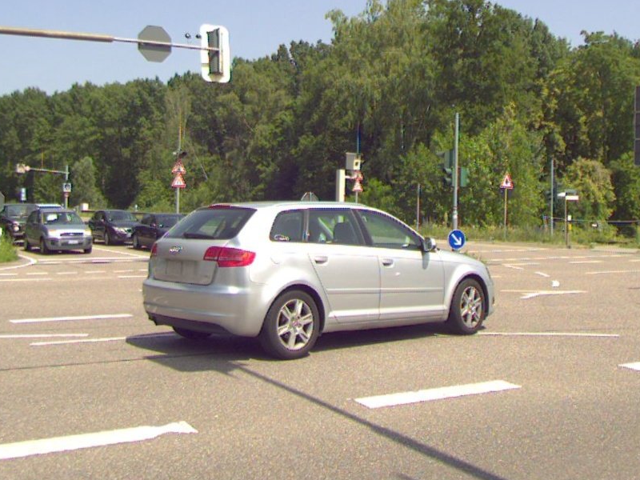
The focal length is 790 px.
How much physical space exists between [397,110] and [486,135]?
23487 mm

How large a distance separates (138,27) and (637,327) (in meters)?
14.5

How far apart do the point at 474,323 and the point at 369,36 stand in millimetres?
69738

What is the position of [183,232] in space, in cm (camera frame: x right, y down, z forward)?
(-117, -6, 667)

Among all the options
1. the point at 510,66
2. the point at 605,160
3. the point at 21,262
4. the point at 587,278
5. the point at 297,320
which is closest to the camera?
the point at 297,320

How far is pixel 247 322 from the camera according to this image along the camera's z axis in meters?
6.86

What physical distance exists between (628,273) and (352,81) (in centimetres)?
5808

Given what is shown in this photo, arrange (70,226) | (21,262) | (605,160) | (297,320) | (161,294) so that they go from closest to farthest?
(161,294), (297,320), (21,262), (70,226), (605,160)

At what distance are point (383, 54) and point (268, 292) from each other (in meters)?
66.8

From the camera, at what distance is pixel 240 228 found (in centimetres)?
719

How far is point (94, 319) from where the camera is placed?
30.3 ft

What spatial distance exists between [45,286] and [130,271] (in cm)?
704

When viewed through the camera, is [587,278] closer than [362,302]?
No

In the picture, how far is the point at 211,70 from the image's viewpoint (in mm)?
20785

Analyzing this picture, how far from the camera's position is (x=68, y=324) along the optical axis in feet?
29.1

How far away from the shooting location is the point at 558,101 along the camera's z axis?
247ft

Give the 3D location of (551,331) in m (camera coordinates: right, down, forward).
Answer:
(2.53, 0.96, 8.89)

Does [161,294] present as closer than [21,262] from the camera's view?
Yes

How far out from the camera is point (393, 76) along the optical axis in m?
69.7

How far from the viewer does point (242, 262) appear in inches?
270

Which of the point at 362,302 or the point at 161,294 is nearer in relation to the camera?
the point at 161,294

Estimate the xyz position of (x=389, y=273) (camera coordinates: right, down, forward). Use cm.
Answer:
(69, 31, 805)

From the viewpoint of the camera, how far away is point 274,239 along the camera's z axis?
716 cm
